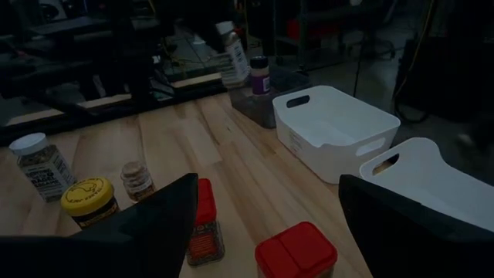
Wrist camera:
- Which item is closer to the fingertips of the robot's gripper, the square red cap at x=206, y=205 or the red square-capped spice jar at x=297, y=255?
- The red square-capped spice jar
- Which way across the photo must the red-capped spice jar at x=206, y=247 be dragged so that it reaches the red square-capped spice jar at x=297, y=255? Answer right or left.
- Right
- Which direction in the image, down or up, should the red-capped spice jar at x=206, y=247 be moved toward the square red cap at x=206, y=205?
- Up
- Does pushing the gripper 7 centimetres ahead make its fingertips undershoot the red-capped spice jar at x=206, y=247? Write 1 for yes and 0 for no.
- 1
